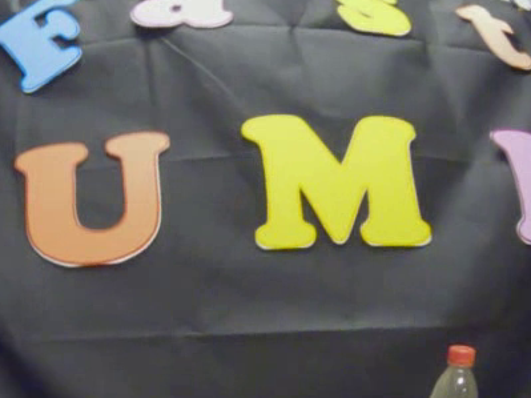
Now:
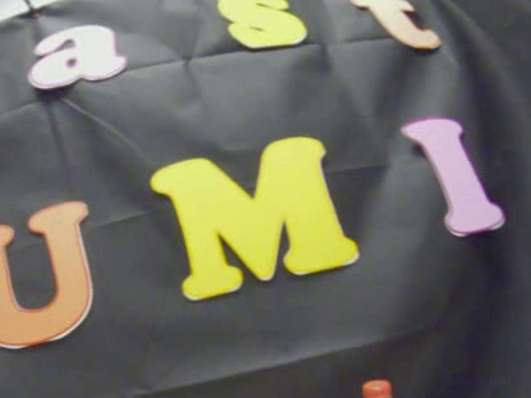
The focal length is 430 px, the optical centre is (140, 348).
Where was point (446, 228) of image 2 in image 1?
[516, 233]
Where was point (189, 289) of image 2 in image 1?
[261, 237]
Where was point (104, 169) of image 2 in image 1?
[194, 109]
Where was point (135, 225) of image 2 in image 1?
[216, 166]
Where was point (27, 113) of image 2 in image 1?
[122, 46]
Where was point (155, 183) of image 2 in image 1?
[245, 129]
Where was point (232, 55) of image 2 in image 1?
[337, 32]
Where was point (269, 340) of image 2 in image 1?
[332, 303]
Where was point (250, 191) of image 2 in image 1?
[339, 155]
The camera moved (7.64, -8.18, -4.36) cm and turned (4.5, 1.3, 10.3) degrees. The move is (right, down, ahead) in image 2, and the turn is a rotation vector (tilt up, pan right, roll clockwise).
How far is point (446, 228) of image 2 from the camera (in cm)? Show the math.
Match in image 1: (516, 233)
Lens distortion: too large to triangulate
Depth ≈ 69.3 cm
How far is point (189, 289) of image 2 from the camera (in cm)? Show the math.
Match in image 1: (261, 237)
Lens distortion: too large to triangulate
Depth ≈ 82.5 cm
